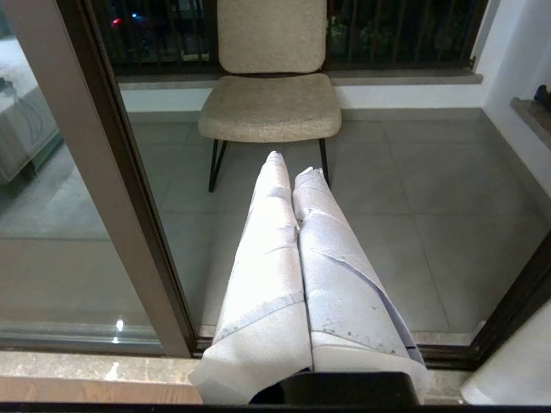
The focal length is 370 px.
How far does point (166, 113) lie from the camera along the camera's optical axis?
221.9 cm

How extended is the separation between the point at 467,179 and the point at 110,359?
167.4 cm

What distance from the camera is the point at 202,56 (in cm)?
210.6

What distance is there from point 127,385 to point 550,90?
2.00m

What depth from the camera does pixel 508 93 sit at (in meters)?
1.86

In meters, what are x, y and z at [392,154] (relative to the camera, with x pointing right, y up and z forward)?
(0.595, 0.262, 1.929)

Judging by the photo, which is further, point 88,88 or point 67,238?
point 67,238

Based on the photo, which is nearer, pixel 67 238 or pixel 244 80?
pixel 67 238

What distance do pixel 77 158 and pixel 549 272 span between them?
3.198 feet

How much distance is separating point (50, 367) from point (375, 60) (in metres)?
2.04

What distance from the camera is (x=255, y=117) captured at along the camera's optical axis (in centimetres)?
157.3

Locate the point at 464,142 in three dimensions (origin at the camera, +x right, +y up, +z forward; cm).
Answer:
(97.4, 32.9, 196.3)

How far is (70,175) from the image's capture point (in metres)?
0.71

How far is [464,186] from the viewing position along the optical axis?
1.75 metres

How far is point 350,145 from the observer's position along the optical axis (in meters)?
2.00

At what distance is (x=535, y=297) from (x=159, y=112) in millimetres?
2023

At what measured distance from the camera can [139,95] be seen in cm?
213.0

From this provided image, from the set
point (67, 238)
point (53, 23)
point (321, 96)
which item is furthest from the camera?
point (321, 96)

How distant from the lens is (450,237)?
5.093 ft

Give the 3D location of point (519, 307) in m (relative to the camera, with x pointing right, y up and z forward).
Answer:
(0.586, -0.243, 0.909)

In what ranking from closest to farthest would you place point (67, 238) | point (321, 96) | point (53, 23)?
point (53, 23)
point (67, 238)
point (321, 96)

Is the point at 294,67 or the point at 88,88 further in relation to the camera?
the point at 294,67

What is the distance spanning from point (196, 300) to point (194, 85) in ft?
4.05
